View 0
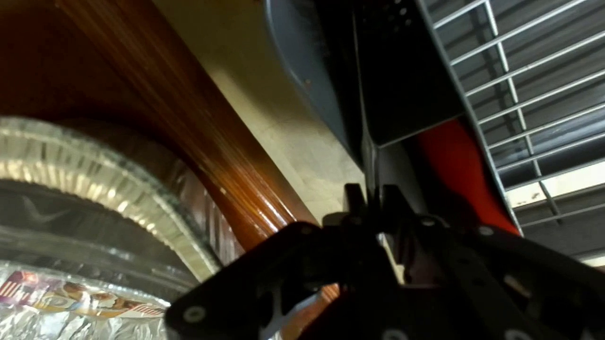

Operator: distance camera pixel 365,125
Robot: 17.1 cm.
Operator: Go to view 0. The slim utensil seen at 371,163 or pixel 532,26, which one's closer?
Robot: The slim utensil seen at 371,163.
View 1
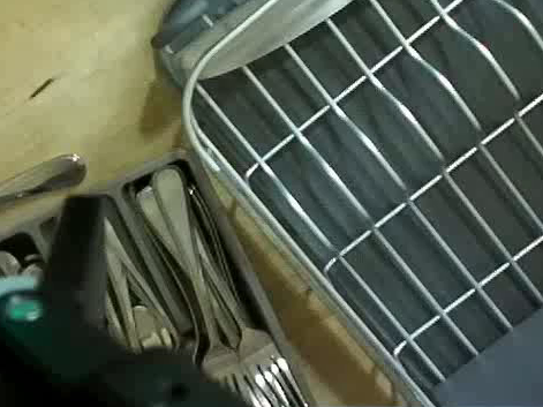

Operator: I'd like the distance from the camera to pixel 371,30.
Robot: 56.4 cm.
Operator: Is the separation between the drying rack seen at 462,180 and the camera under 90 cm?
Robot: Yes.
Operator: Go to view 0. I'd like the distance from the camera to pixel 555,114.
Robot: 27.6 cm.
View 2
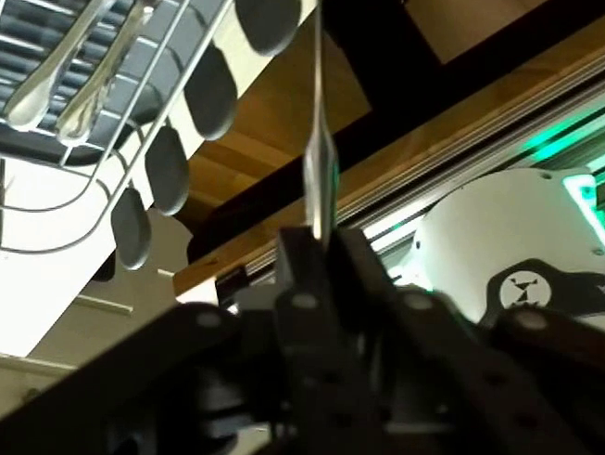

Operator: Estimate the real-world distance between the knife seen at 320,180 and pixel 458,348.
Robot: 7.0 cm.
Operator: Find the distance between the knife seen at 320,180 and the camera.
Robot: 17.1 cm.
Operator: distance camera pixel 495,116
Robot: 62.7 cm.
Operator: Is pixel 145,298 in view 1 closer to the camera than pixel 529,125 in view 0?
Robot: No.
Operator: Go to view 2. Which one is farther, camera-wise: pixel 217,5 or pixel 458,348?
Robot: Pixel 217,5.
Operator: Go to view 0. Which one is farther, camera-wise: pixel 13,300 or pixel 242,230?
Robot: Pixel 13,300.
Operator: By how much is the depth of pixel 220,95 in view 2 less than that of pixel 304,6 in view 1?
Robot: 16.8 cm.
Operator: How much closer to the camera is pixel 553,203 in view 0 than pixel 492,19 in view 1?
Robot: 26.8 cm.
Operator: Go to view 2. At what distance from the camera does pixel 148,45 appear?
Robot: 40.2 cm.
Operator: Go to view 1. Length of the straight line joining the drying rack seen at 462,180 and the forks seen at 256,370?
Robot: 19.8 cm.
